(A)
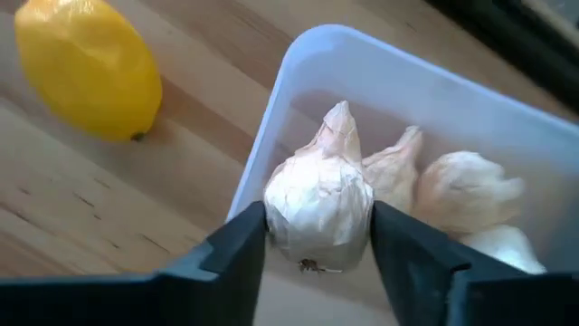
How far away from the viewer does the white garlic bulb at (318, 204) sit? 89 millimetres
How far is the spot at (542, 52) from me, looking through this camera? 166 millimetres
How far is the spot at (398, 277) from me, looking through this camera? 82 millimetres
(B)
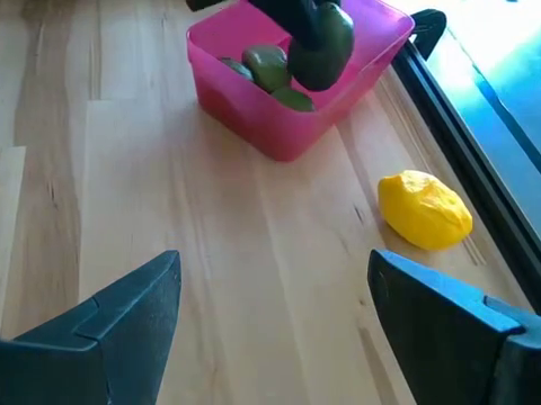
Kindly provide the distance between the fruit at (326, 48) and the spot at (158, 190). 168 millimetres
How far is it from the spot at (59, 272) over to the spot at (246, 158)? 165 millimetres
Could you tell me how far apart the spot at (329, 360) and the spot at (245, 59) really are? 251 millimetres
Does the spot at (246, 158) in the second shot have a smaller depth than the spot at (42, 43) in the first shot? Nope
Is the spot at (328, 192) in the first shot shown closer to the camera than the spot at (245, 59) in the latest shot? Yep
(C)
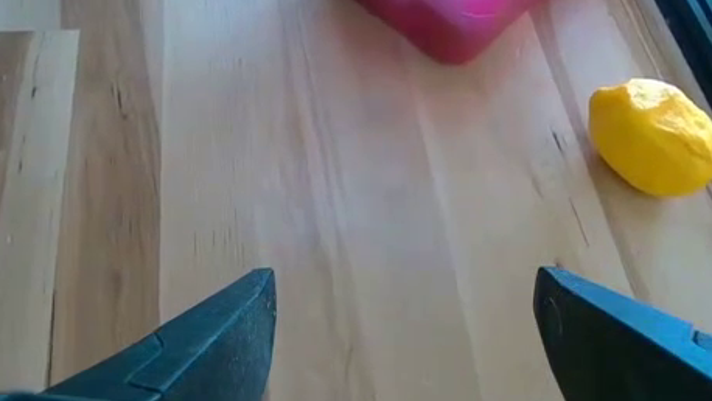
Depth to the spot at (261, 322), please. 92 millimetres
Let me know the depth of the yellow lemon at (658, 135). 235 millimetres
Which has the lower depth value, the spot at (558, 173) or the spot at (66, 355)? The spot at (66, 355)
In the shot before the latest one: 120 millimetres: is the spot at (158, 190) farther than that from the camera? Yep
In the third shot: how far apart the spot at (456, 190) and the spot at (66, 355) 190 millimetres
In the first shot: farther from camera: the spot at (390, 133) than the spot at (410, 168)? Yep
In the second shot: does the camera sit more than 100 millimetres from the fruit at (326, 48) Yep
